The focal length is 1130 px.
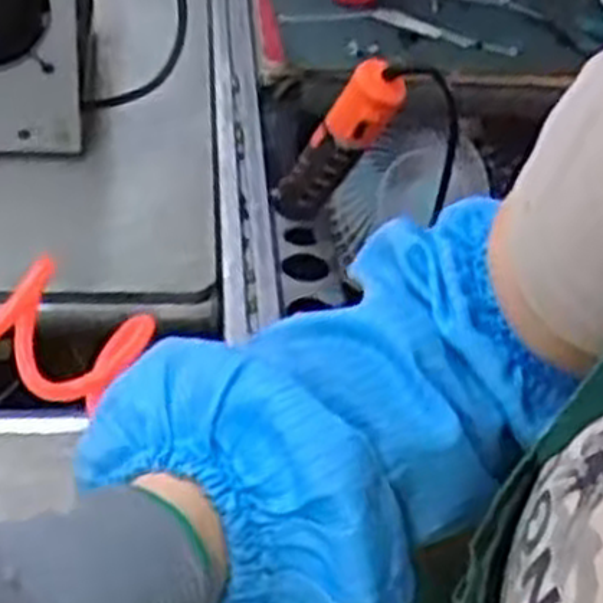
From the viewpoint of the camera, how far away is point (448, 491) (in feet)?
1.214

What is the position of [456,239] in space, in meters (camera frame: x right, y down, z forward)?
(0.054, -0.021, 0.391)

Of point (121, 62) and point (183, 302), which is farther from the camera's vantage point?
point (121, 62)

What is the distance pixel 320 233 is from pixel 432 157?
286 mm

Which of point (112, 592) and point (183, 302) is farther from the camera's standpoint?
point (183, 302)

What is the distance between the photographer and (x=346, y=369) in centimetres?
36.9

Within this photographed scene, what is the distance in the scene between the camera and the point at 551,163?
0.346 m

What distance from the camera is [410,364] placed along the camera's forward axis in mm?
363

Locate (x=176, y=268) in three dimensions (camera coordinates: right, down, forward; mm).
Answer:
(-94, -25, 850)

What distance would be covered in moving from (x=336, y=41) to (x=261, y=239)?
11.39 inches

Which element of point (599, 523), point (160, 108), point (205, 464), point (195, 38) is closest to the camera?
point (599, 523)

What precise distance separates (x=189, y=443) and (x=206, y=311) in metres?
0.536

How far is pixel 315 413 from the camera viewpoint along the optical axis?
1.036 feet

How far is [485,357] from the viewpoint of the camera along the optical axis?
1.198 feet

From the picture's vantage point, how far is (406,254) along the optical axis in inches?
15.56

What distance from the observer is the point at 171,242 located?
867 millimetres

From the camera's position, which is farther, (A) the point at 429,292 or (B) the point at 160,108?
(B) the point at 160,108

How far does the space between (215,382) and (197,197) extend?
2.015ft

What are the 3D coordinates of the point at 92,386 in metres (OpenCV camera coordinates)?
(-0.097, 0.039, 0.528)

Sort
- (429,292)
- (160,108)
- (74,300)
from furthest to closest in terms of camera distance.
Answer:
1. (160,108)
2. (74,300)
3. (429,292)

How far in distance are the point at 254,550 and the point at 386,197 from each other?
3.029ft

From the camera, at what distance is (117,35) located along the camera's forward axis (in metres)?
1.127

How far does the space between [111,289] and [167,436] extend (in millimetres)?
512
